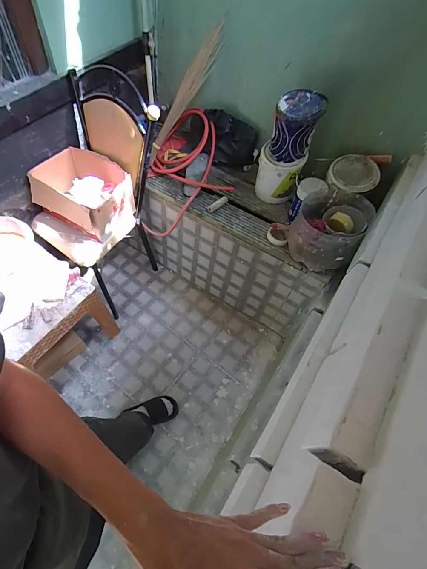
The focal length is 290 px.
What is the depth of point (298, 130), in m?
0.984
